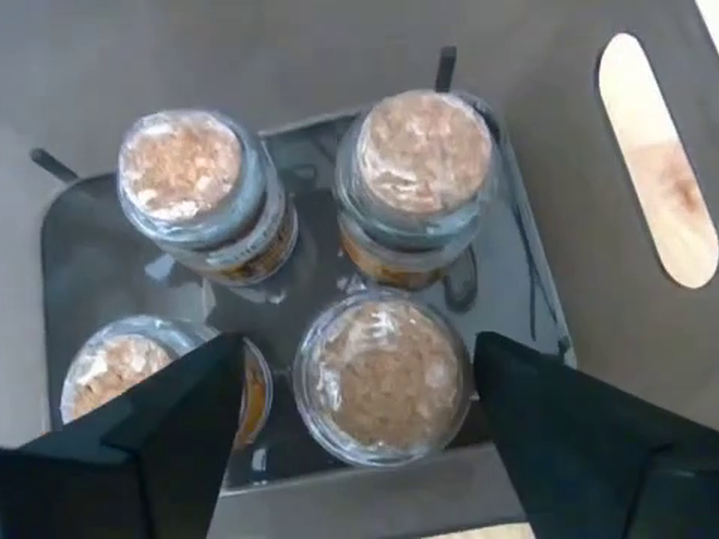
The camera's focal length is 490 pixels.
<question>the camera and point (516, 50) more than 40 centimeters apart?</question>
<answer>nope</answer>
<question>the camera and point (459, 247) more than 20 centimeters apart?</question>
<answer>nope</answer>
<question>the camera and point (68, 139) more than 40 centimeters apart?</question>
<answer>nope</answer>
<question>the camera and point (650, 385) more than 6.7 centimeters apart?</question>
<answer>yep</answer>
<question>the camera and point (357, 273) more than 30 centimeters apart?</question>
<answer>nope</answer>
<question>the camera and point (378, 431) more than 4 centimeters apart?</question>
<answer>yep</answer>
<question>Tell me how far into the scene point (250, 33) sits, measured from the camera. Report lengths in cm.</question>
<answer>19.1</answer>
<question>Find the distance between point (357, 273) and point (459, 247). Report lengths in cm.</question>
<answer>5.1</answer>
